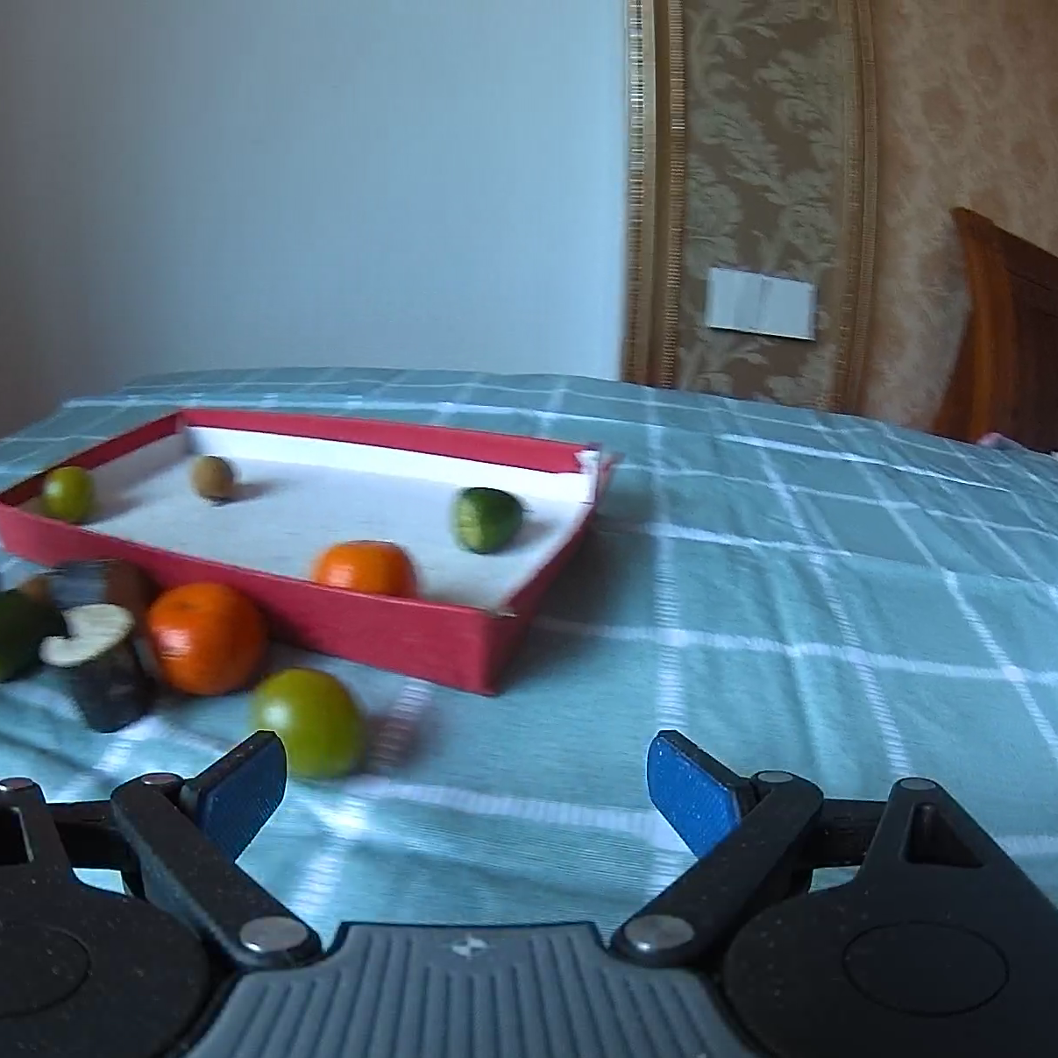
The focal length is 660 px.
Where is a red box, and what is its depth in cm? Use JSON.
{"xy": [325, 468], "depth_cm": 42.3}
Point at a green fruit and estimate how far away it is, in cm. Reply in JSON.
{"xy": [306, 706], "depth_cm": 18.6}
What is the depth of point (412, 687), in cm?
23.6
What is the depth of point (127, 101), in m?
0.708
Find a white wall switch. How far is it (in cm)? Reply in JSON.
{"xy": [749, 302], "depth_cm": 82.9}
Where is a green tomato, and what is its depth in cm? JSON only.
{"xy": [67, 496], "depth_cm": 34.1}
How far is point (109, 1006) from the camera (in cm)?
4.1
